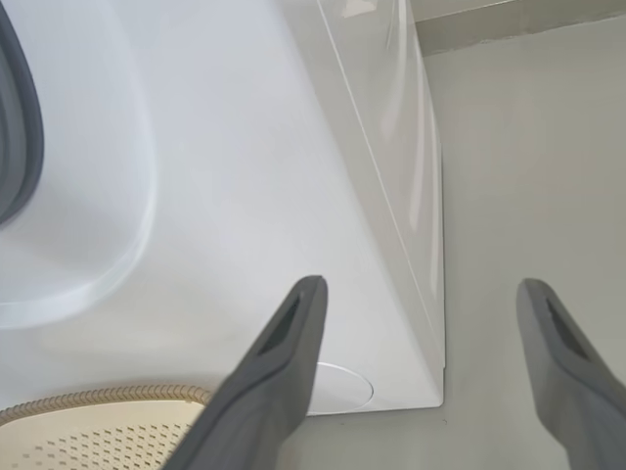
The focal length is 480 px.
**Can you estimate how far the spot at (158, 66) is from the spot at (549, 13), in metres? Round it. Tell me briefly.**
My estimate is 0.80 meters.

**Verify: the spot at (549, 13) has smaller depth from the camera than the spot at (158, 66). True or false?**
False

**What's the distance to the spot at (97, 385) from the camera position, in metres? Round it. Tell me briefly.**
Approximately 0.47 meters.

